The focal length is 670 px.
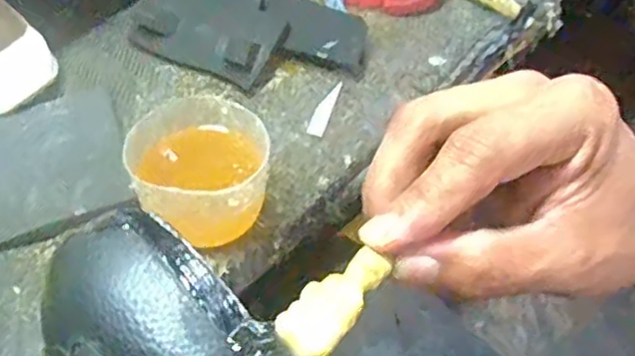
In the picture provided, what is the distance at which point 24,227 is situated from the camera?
50.1 cm

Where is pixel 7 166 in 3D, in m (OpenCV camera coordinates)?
(-0.247, -0.010, 0.520)

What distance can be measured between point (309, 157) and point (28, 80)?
249 millimetres

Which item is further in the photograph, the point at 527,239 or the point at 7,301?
the point at 7,301

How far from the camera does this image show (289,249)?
1.694 feet

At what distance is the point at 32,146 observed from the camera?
1.716ft

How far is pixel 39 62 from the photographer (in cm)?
56.8

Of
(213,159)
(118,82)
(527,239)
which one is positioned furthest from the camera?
(118,82)

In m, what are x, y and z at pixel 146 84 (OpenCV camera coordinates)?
(-0.149, -0.082, 0.577)

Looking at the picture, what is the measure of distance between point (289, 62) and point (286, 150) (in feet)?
0.32

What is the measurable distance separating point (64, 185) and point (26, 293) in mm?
86

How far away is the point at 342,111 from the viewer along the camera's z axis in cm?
56.6

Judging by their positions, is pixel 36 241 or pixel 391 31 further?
pixel 391 31

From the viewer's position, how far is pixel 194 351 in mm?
159

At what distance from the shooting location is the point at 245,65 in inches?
21.62

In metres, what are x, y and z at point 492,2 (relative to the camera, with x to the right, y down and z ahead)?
(0.157, -0.158, 0.627)

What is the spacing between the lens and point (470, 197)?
0.22 meters

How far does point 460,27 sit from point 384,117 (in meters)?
0.12

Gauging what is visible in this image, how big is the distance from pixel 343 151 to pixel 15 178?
0.26m

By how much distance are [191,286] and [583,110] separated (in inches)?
5.63

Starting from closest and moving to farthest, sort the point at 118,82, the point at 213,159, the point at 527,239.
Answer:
the point at 527,239 → the point at 213,159 → the point at 118,82

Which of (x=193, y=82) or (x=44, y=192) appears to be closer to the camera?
(x=44, y=192)

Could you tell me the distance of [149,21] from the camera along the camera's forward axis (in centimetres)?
58.5
